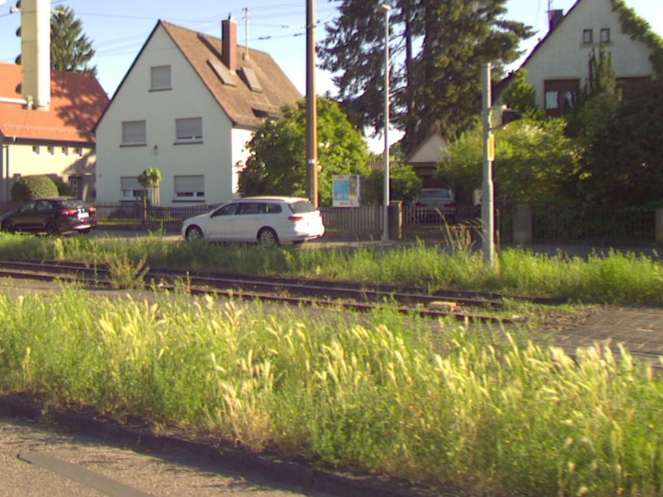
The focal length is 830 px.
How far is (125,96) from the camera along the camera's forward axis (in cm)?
4052

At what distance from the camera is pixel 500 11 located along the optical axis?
53337 mm

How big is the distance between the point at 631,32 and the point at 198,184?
63.7 ft

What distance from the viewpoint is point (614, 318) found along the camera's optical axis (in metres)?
10.5

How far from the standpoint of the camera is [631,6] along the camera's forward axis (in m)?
36.1

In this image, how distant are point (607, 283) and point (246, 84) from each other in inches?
1290

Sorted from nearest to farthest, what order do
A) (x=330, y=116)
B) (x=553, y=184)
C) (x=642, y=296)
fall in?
(x=642, y=296) < (x=553, y=184) < (x=330, y=116)

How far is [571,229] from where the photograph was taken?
81.6ft

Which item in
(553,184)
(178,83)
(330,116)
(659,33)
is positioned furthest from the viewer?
(178,83)

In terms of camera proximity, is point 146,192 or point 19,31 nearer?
point 19,31

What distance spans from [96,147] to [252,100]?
8.41 m

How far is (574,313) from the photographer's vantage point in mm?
11181

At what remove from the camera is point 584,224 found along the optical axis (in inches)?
975

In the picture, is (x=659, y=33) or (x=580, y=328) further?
(x=659, y=33)

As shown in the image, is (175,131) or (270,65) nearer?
(175,131)

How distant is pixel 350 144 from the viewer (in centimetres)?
3280

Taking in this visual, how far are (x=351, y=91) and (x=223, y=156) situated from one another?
22369 millimetres

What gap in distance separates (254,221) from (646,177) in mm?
10241

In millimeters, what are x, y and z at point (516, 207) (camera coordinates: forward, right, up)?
(28344, 5795, 1355)

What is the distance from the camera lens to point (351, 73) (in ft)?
190

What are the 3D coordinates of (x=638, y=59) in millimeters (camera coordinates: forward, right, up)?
(36265, 12197, 7585)

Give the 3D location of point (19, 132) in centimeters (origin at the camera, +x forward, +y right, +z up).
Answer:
(4620, -1830, 664)

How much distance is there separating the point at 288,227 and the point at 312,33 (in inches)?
292
